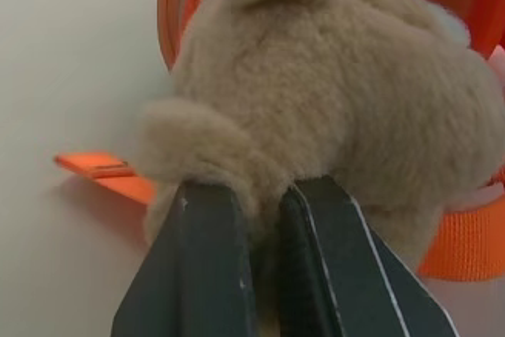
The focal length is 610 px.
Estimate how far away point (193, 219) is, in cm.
7.7
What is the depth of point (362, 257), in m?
0.070
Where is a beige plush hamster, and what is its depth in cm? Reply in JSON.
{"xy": [342, 99], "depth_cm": 9.3}
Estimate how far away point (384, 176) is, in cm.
9.8
